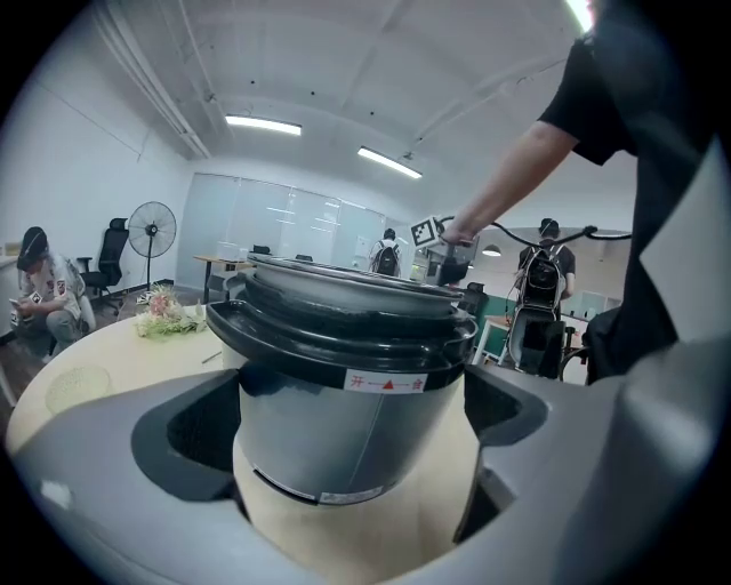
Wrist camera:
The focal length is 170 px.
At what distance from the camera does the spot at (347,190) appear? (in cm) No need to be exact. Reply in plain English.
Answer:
The distance from the camera to the spot at (347,190) is 386 cm.
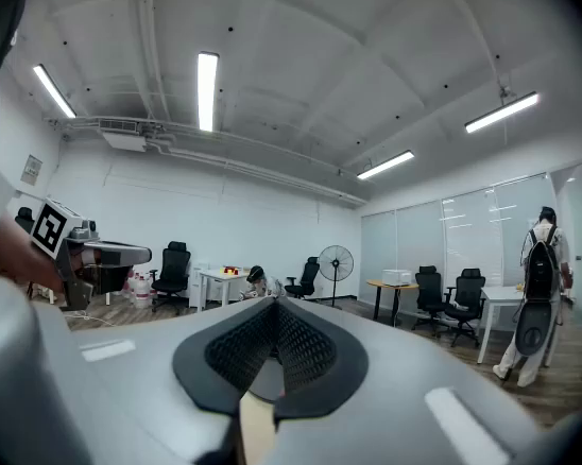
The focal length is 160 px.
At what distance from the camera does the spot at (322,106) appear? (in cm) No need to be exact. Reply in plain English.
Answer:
The distance from the camera to the spot at (322,106) is 261 cm.
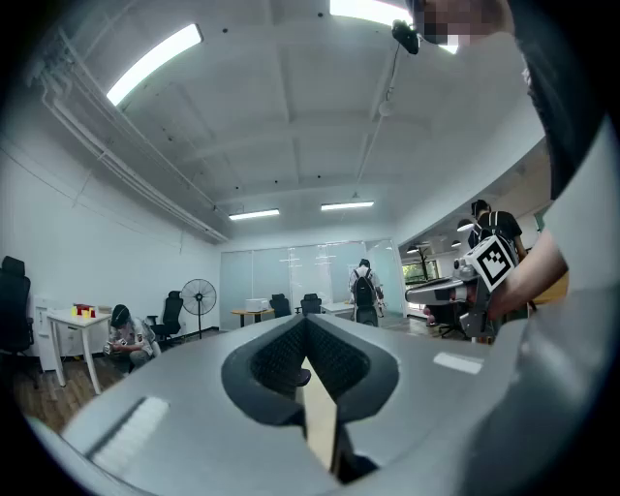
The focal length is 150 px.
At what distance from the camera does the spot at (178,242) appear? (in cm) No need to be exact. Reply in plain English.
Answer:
The distance from the camera to the spot at (178,242) is 302 cm.
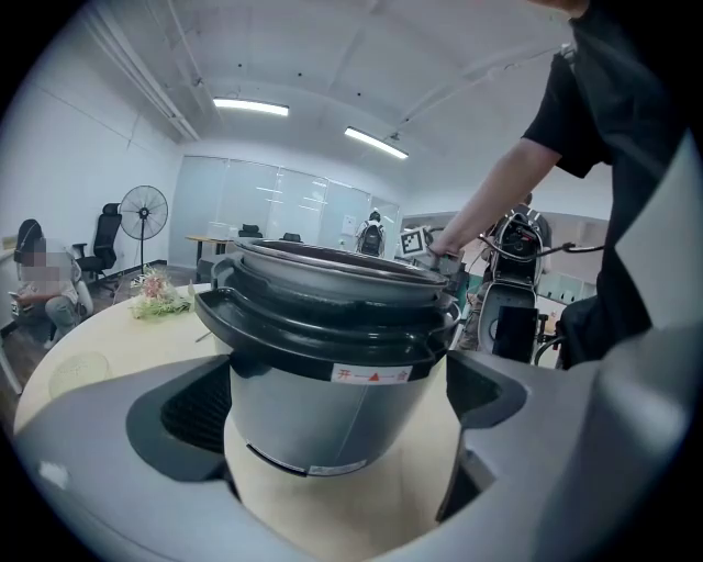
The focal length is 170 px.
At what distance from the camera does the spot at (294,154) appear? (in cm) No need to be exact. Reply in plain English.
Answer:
The distance from the camera to the spot at (294,154) is 321 cm.
